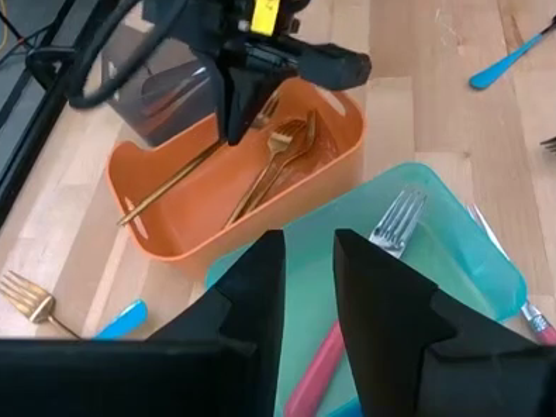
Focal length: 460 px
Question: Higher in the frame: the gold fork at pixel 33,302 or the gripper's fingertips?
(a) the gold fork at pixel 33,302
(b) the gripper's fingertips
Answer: (b)

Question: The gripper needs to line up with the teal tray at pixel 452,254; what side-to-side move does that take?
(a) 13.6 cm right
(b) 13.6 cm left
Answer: (a)

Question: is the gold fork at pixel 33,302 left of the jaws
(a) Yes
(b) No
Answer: (a)

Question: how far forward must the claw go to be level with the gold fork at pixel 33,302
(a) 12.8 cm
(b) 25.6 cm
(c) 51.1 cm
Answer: (b)

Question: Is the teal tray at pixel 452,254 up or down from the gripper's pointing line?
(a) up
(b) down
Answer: (b)

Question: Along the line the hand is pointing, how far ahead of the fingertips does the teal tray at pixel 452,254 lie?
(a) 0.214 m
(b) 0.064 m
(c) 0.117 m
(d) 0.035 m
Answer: (a)

